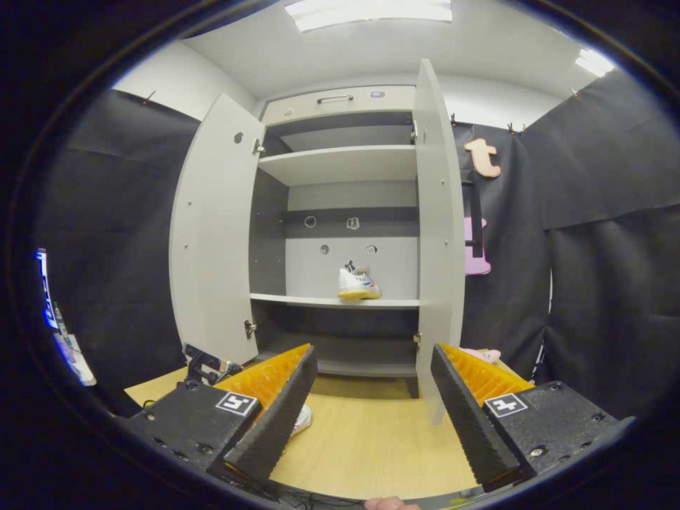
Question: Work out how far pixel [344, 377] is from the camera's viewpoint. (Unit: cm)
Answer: 64.7 centimetres

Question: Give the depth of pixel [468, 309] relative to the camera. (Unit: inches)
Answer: 35.8 inches

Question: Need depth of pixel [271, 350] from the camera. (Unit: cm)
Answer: 61.3 centimetres

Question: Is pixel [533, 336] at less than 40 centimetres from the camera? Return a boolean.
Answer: false

